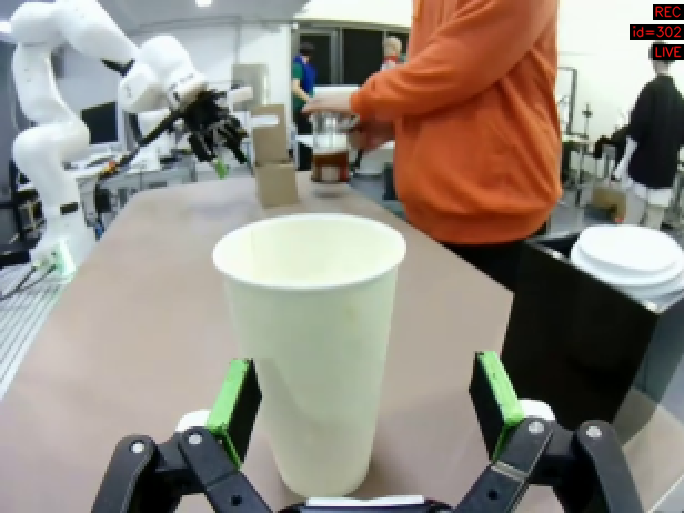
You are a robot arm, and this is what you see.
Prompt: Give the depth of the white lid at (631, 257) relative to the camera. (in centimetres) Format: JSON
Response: {"answer_cm": 20.1}

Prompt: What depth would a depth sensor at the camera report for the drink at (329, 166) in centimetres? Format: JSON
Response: {"answer_cm": 92.7}

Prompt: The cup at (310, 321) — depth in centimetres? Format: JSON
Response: {"answer_cm": 14.6}

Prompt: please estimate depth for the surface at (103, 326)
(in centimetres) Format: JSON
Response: {"answer_cm": 40.1}

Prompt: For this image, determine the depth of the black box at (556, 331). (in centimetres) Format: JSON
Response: {"answer_cm": 22.2}

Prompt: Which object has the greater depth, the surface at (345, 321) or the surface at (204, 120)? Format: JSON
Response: {"answer": "surface at (204, 120)"}

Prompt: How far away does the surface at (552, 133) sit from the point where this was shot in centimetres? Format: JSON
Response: {"answer_cm": 58.4}

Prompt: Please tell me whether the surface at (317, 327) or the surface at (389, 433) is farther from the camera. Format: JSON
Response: {"answer": "surface at (389, 433)"}

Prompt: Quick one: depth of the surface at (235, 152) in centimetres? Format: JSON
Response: {"answer_cm": 80.8}

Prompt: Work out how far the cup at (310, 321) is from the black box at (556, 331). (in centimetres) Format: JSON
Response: {"answer_cm": 17.0}

